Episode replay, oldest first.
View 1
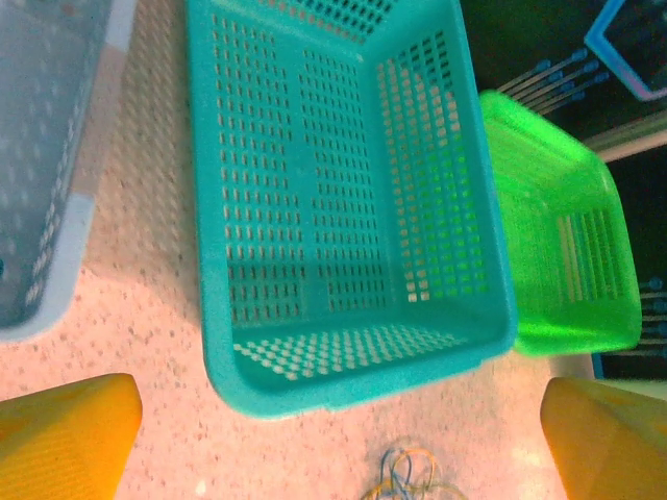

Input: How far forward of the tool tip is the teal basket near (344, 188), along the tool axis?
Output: ~29.9 cm
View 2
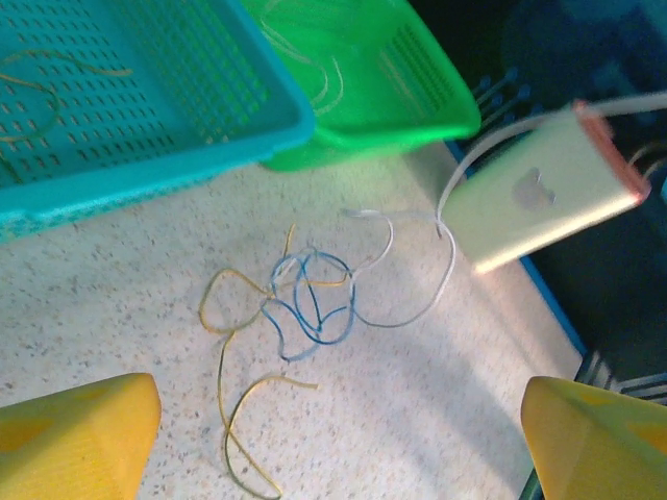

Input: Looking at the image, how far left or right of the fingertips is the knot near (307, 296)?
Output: Left by 2.8 cm
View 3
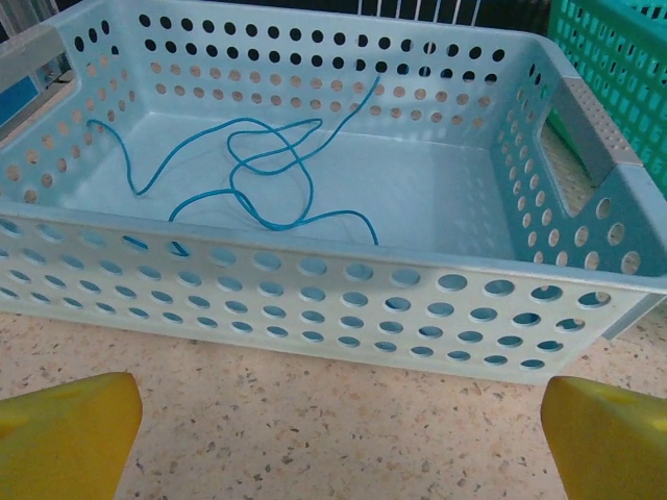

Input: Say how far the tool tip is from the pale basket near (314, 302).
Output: ~5.4 cm
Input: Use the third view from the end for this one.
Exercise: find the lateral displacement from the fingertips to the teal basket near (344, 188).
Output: Right by 0.3 cm
